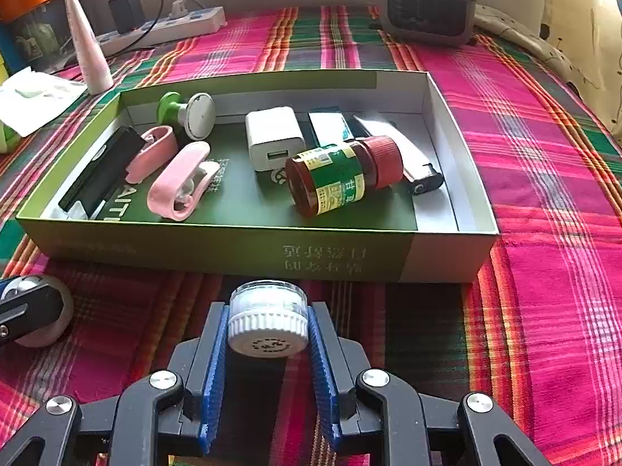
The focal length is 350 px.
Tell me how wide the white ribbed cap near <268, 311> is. about 1.0 inches
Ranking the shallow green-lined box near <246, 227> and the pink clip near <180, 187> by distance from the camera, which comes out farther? the pink clip
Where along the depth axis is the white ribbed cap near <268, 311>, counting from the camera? about 4.2 inches
